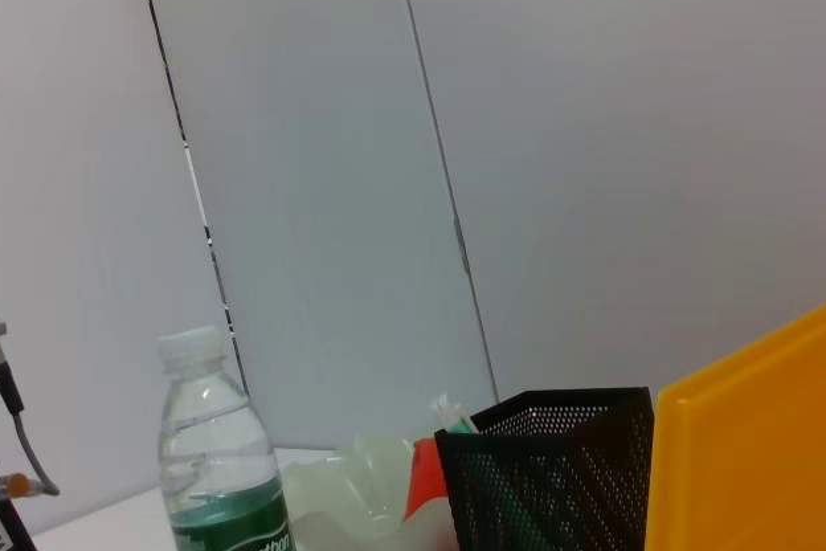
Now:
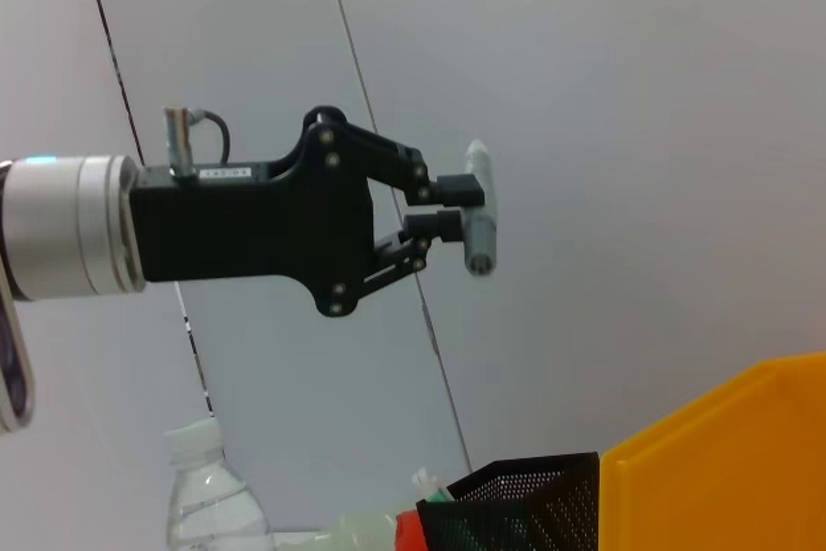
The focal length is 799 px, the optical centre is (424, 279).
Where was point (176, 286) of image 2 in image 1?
[196, 190]
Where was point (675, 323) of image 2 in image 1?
[741, 249]
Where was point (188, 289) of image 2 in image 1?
[208, 193]
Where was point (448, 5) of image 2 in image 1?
out of view
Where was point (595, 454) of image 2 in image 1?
[645, 390]
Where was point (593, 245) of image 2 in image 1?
[652, 157]
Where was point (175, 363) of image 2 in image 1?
[192, 271]
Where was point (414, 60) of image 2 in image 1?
out of view
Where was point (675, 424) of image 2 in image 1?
[746, 360]
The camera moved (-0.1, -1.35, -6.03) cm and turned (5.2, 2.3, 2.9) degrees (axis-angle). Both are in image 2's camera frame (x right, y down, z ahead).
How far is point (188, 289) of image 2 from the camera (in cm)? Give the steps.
In image 1: (208, 193)
Lens distortion: small
Without the rotation = (208, 193) rotated by (-5.2, -2.3, -2.9) degrees = (172, 277)
Disparity in x = 172 - 188 = -16 px
Pixels from centre = 172 - 424 = -252 px
Depth = (focal length * move right - pixels from centre * move ahead) / disparity = (799 * (-0.1) - (-252) * (-6.03)) / (-16) = (-79.9 - 1519.56) / (-16) = -1599.46 / (-16) = 100.0 cm
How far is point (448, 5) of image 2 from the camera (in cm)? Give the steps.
In image 1: out of view, so can't triangulate
Depth by eye ≈ 66.2 cm
